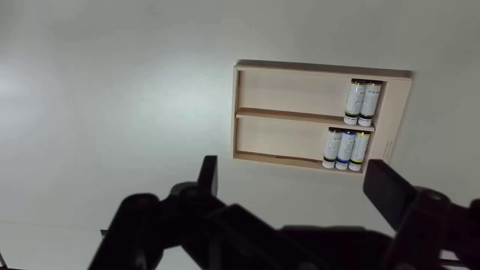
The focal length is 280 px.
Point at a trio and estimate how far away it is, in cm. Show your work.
Location: (346, 149)
Edges: (325, 147), (365, 151)
Size in the image = sqrt((365 - 325)^2 + (151 - 147)^2) = 40 px
True size ≈ 7.1 cm
Distance from the camera = focal length * true size / size in the image = 280 * 7.1 / 40 = 49.7 cm
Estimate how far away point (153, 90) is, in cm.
52.4
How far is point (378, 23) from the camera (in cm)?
43.1
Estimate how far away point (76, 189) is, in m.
0.645
